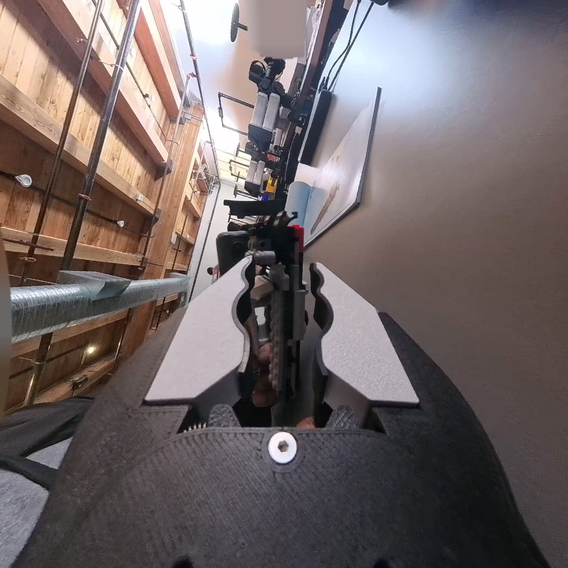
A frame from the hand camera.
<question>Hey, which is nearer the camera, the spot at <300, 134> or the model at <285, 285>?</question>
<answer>The model at <285, 285></answer>
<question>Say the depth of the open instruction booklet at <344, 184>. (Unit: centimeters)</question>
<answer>Roughly 26.2 cm</answer>
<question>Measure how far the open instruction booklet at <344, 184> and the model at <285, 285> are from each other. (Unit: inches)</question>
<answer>Roughly 6.6 in</answer>
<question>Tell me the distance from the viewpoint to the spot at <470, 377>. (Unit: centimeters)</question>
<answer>Roughly 8.7 cm</answer>
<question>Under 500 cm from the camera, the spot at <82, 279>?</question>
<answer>Yes</answer>
